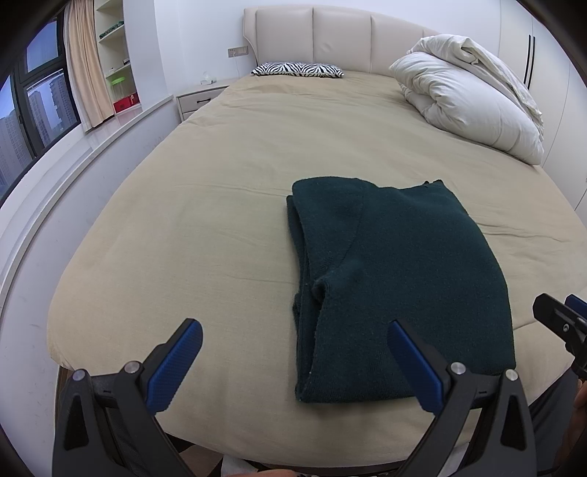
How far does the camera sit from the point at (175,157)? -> 395 millimeters
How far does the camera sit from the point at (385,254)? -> 197 millimeters
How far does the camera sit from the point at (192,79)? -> 1403 millimeters
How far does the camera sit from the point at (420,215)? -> 220 millimeters
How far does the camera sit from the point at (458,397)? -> 47 millimeters
